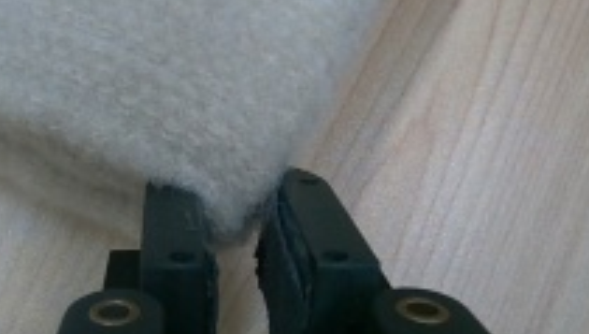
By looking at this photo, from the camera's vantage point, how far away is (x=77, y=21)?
0.107 metres

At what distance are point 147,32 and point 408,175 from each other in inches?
2.41

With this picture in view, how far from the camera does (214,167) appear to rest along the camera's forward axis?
0.096 metres

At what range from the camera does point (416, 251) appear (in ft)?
0.423

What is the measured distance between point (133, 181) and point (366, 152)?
5.4 centimetres

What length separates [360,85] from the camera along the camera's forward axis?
13.7 cm

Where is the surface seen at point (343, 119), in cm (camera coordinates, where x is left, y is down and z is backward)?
(-1.0, -1.0, -13.4)

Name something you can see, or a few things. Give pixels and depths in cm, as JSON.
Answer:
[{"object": "grey sock", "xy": [158, 37], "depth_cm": 10.8}]

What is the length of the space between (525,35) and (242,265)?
0.082 m

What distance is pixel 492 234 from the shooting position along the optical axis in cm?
13.3

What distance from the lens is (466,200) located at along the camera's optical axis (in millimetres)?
134

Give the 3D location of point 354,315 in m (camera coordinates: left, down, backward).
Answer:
(-0.008, 0.019, -0.080)

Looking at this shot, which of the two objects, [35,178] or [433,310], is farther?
[35,178]

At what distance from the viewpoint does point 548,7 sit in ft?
0.494

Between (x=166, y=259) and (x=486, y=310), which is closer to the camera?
(x=166, y=259)

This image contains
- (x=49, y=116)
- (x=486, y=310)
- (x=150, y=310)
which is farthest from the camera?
(x=486, y=310)

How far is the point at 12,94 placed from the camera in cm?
10.4
